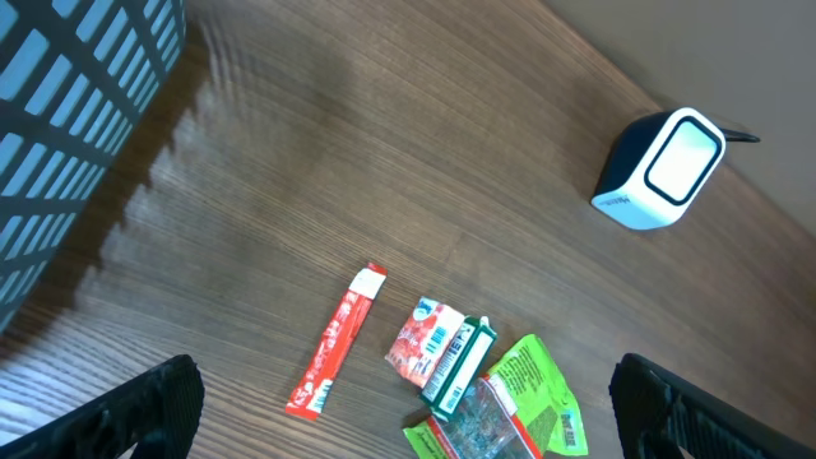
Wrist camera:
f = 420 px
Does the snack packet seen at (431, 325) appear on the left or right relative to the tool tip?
right
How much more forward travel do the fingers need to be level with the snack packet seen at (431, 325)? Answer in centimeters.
approximately 22.6cm
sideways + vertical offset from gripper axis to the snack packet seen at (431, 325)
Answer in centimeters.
right by 2.1cm / down by 16.8cm
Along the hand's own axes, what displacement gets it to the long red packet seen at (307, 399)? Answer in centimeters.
left by 9.1cm / down by 23.0cm / forward by 19.7cm
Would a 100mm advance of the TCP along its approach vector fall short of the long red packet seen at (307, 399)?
yes
